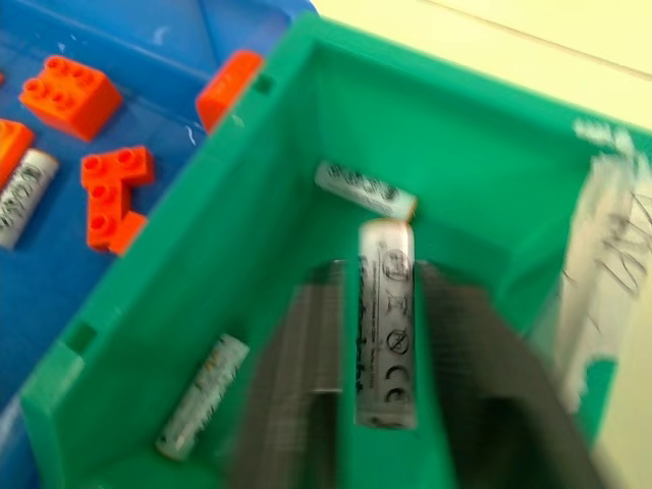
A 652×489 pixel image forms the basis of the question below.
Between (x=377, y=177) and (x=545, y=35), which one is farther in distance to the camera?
(x=545, y=35)

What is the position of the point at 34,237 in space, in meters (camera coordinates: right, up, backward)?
(-0.144, 0.003, -0.200)

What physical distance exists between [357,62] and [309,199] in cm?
7.8

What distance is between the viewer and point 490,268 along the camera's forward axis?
7.13 inches

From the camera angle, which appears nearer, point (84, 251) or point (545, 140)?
point (545, 140)

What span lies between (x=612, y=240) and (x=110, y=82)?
25.3 centimetres

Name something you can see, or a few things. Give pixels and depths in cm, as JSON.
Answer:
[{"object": "battery", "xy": [386, 336], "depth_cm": 9.4}]

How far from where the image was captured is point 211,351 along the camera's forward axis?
0.172m

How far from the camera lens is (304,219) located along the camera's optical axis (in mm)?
196

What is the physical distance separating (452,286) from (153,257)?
0.256ft

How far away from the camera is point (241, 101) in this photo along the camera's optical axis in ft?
0.420

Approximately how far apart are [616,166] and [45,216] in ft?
0.794

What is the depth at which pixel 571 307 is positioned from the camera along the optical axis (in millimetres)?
102

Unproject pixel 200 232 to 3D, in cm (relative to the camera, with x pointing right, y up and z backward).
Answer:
(-3.6, 0.3, -12.0)

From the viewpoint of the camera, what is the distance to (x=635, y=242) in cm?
10.3

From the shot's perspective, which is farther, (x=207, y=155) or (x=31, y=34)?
(x=31, y=34)

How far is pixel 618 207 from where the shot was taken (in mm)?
107

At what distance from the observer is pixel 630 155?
11.2cm
